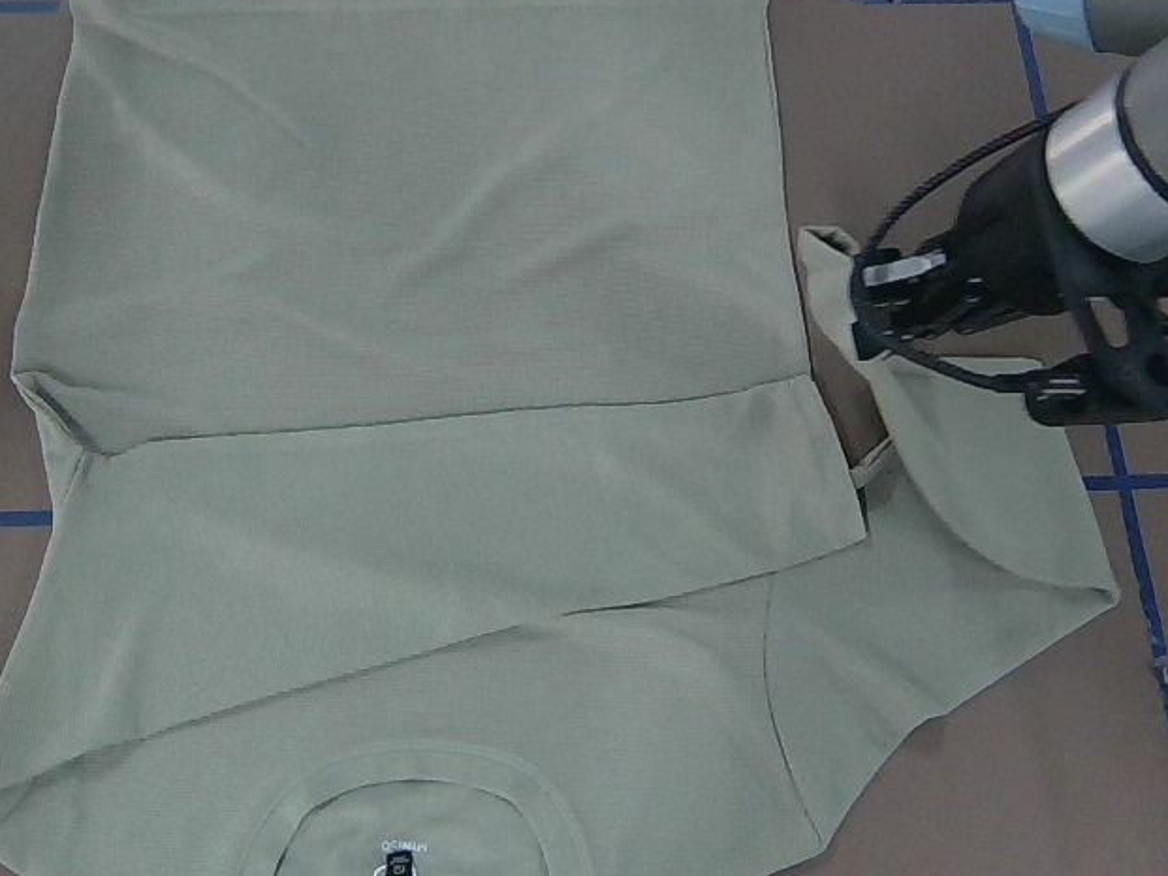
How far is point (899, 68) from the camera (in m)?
0.995
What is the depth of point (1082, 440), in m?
0.868
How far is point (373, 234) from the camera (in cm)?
90.3
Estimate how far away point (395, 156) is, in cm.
93.8
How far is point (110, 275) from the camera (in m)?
0.888
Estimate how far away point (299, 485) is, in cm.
82.6
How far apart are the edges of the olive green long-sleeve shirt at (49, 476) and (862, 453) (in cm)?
51.4
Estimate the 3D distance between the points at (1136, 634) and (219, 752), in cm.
56.5
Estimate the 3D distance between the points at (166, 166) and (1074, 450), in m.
0.655
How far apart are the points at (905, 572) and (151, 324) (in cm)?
52.2
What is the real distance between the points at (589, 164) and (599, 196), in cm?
2.5
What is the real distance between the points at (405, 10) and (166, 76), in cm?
18.3
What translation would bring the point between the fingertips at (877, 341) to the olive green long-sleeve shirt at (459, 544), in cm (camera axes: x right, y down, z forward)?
-24.1, 12.8, 9.9
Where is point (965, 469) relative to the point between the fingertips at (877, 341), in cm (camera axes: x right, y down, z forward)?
8.4, 8.4, 12.8
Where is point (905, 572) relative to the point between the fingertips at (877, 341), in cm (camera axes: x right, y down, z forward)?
4.0, 14.7, 10.6
